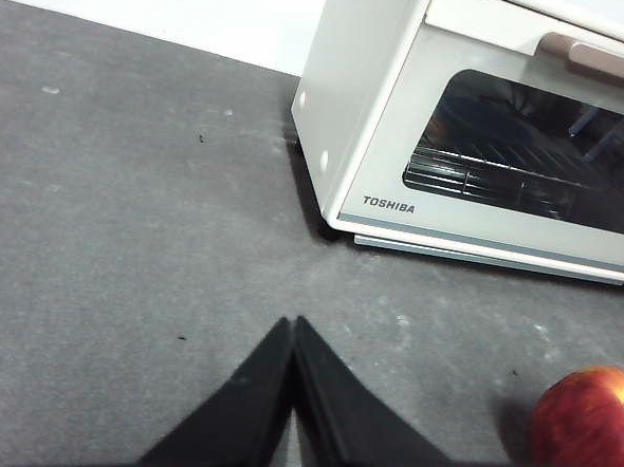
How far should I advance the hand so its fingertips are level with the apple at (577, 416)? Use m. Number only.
0.079
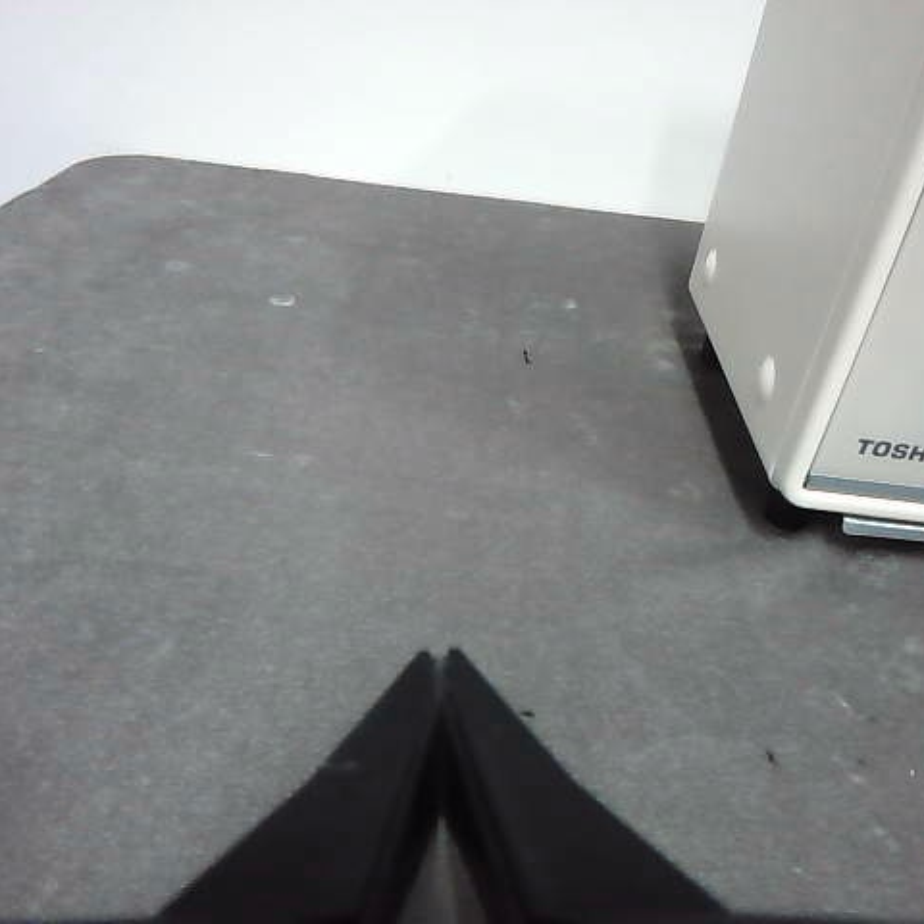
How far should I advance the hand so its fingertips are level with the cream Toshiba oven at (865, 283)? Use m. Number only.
0.187
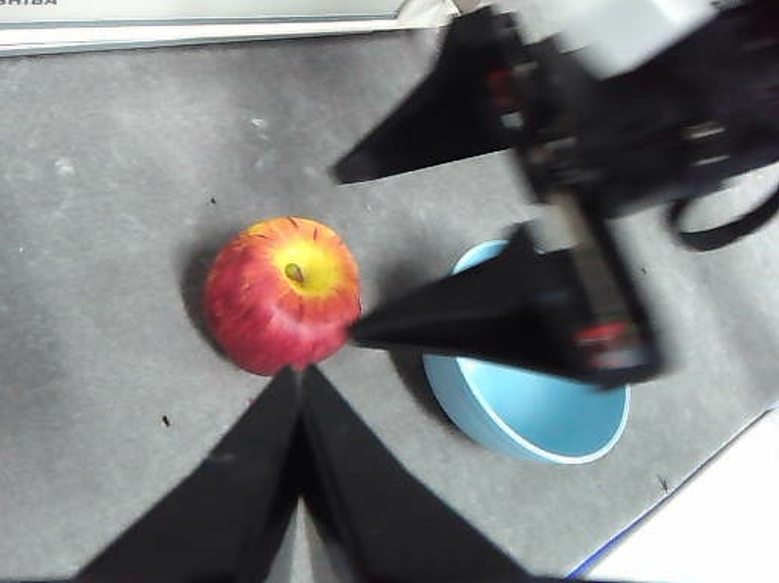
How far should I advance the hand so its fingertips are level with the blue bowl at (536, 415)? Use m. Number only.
0.224
